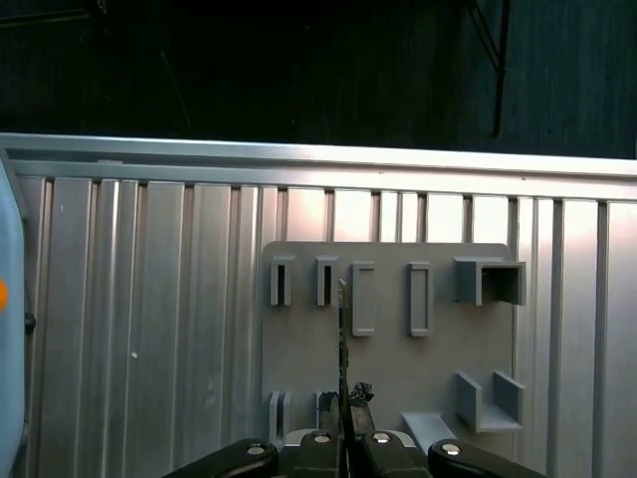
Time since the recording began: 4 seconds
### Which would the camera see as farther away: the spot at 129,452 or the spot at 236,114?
The spot at 236,114.

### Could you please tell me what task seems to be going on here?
The gripper seems to be holding a thin, dark item near a grey plate of slots and holders, perhaps to insert it.

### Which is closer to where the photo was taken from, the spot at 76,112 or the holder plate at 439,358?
The holder plate at 439,358.

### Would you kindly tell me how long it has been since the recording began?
4 seconds

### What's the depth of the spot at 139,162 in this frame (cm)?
33.5 cm.

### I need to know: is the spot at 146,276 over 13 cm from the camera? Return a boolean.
True

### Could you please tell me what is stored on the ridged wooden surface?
The ridged surface looks like metal, not wood.

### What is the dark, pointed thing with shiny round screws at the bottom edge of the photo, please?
A robot gripper

